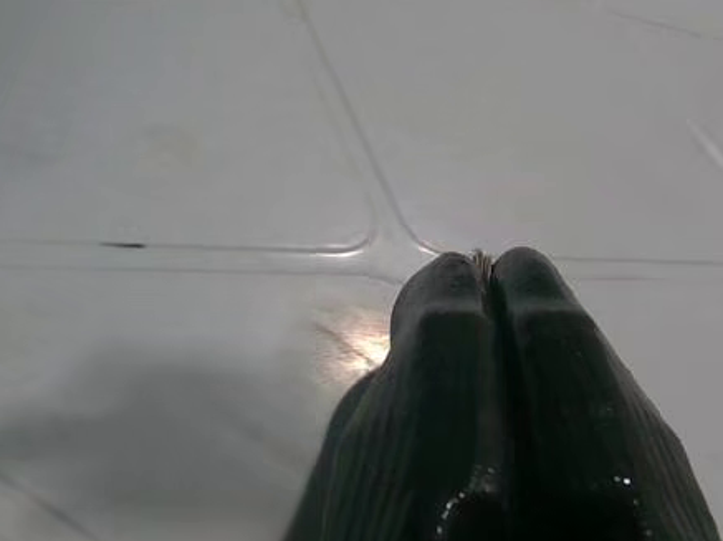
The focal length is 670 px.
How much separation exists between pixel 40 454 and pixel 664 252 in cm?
13.5

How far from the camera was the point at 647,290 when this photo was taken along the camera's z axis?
14.7cm

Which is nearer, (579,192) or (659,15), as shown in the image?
(579,192)

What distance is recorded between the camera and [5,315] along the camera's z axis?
0.105 meters

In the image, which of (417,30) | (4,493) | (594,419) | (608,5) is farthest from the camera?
(608,5)

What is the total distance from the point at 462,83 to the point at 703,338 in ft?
0.289

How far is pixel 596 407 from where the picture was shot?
0.206 feet

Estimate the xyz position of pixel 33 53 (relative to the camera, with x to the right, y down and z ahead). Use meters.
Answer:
(-0.065, -0.044, 0.138)

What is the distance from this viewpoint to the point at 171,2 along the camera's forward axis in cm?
16.0

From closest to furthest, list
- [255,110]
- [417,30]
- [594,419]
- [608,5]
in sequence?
1. [594,419]
2. [255,110]
3. [417,30]
4. [608,5]

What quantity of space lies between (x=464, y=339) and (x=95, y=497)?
56 millimetres

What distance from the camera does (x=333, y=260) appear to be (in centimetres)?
12.7

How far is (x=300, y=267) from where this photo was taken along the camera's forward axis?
124 millimetres

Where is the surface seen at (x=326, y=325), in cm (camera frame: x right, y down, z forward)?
(-0.6, 0.9, 11.8)

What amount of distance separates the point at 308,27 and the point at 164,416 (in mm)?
109

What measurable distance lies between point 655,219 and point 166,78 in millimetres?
121

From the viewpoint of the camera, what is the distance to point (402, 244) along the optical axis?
135 millimetres

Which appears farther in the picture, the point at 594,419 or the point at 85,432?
the point at 85,432

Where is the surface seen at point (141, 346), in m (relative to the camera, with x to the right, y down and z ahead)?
(-0.034, 0.012, 0.107)

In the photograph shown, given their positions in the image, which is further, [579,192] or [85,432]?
[579,192]

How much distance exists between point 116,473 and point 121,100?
0.075 m

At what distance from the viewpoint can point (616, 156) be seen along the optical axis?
17.5 centimetres

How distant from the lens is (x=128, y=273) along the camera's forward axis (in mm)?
114
